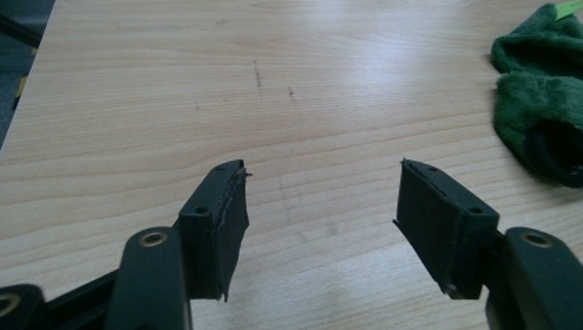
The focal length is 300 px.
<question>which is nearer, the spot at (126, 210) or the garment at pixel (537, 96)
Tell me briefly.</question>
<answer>The spot at (126, 210) sits closer.</answer>
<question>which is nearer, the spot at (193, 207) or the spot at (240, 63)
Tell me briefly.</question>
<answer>The spot at (193, 207) sits closer.</answer>
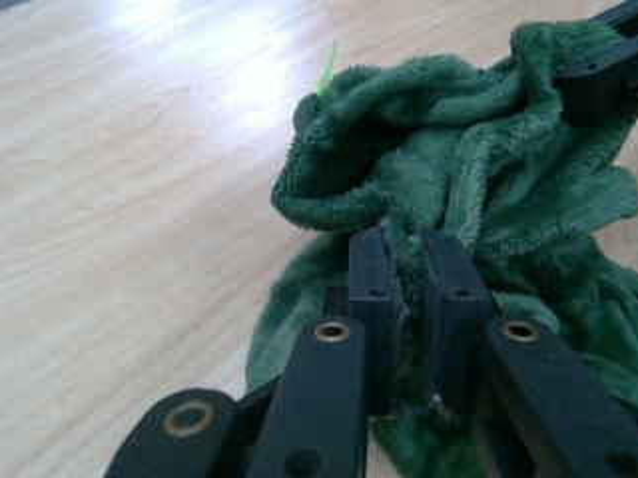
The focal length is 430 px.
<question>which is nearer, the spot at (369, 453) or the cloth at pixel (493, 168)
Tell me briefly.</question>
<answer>The cloth at pixel (493, 168) sits closer.</answer>
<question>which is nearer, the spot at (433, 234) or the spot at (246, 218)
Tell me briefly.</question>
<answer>The spot at (433, 234) sits closer.</answer>
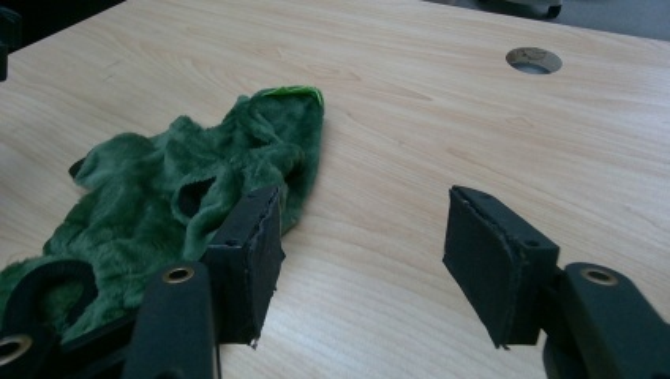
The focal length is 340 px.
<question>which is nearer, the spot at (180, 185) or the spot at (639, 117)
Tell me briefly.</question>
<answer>The spot at (180, 185) sits closer.</answer>
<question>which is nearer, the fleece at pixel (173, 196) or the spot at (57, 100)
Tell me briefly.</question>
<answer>The fleece at pixel (173, 196) sits closer.</answer>
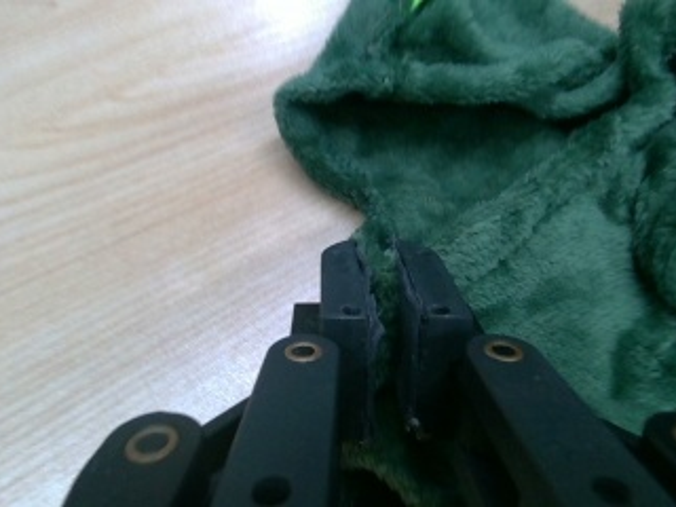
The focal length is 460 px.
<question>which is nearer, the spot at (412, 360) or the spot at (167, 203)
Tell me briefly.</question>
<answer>The spot at (412, 360) sits closer.</answer>
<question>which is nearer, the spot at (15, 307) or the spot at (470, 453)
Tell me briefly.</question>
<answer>The spot at (470, 453) sits closer.</answer>
